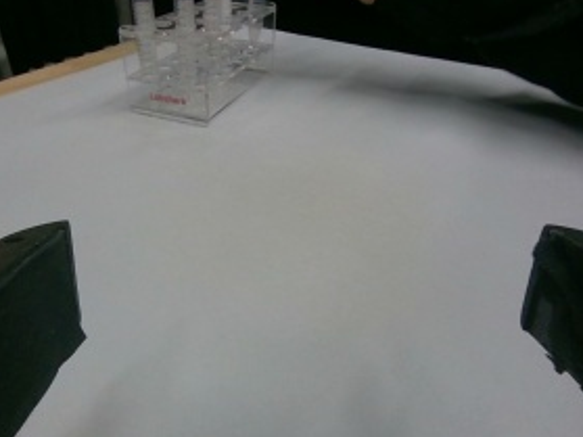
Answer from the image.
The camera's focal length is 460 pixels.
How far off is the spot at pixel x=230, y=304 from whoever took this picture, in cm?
22.5 cm.
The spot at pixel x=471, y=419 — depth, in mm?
181 mm.
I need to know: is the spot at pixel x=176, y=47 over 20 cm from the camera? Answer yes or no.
Yes.
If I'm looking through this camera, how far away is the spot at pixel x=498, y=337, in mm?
216 mm.
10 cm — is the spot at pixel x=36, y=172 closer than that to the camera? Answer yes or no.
No.
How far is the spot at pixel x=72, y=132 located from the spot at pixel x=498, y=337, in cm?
34.3 cm.
